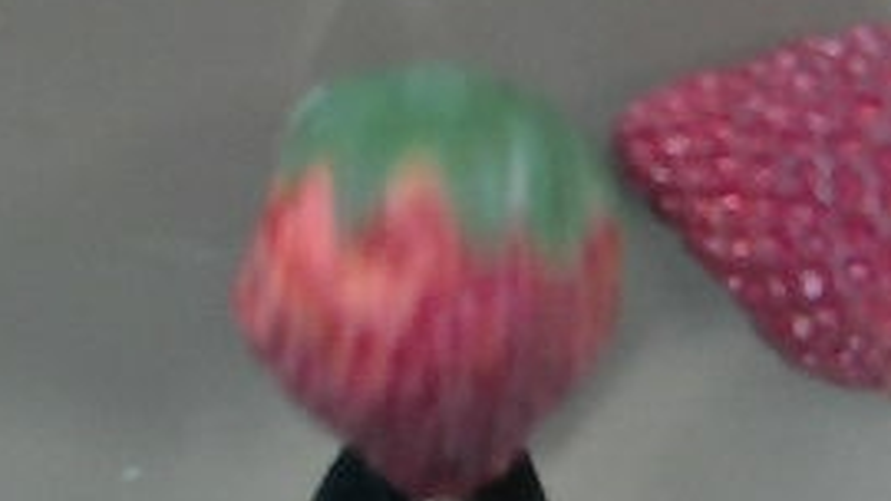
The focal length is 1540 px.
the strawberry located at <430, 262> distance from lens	121mm
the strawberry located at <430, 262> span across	32mm
